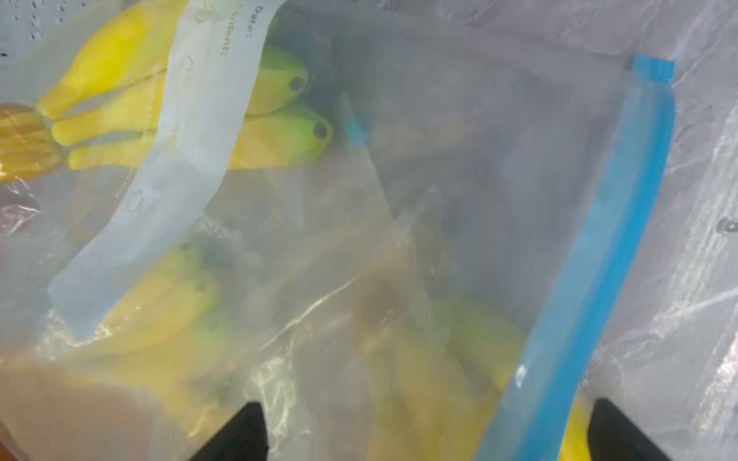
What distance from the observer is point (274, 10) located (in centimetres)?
15.3

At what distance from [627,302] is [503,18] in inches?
5.38

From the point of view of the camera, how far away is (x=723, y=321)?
0.145m

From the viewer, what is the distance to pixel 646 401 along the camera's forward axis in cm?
17.0

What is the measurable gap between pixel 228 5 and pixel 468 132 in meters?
0.117

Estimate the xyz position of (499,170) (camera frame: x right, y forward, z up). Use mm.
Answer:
(65, 182, 28)

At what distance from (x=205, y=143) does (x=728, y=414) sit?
253 mm

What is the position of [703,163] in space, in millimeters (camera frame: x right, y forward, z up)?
(136, 136, 25)

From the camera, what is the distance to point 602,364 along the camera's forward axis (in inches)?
7.02

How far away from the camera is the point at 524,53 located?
0.165 m

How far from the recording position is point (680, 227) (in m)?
0.146

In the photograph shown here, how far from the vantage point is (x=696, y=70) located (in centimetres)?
13.0

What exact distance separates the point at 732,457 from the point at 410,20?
0.804 ft

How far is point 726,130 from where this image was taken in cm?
12.9

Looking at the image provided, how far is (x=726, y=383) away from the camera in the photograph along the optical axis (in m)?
0.150

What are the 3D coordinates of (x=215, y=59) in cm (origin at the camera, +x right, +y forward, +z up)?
(-6.1, 16.6, 6.6)
